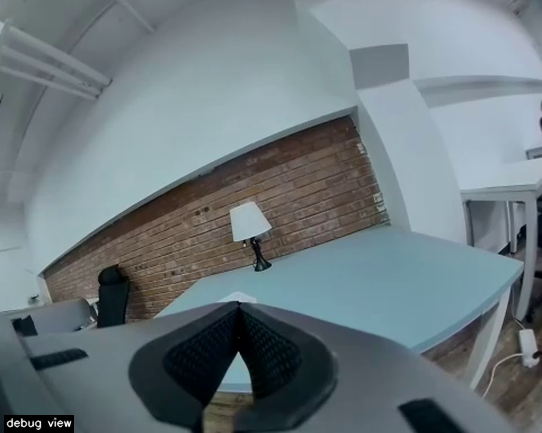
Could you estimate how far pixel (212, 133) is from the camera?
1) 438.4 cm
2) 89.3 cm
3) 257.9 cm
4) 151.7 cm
2
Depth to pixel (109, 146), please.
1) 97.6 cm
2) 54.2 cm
1
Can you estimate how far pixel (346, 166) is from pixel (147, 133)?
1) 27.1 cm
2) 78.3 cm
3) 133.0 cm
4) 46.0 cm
3
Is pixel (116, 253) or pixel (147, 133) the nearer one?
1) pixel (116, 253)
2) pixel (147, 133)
2
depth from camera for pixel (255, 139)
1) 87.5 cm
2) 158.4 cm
1
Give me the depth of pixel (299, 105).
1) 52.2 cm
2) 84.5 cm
2
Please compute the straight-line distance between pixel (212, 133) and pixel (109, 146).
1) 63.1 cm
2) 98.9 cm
2
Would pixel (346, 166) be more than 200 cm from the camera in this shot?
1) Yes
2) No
2
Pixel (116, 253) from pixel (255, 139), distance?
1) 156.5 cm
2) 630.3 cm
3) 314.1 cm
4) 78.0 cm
1
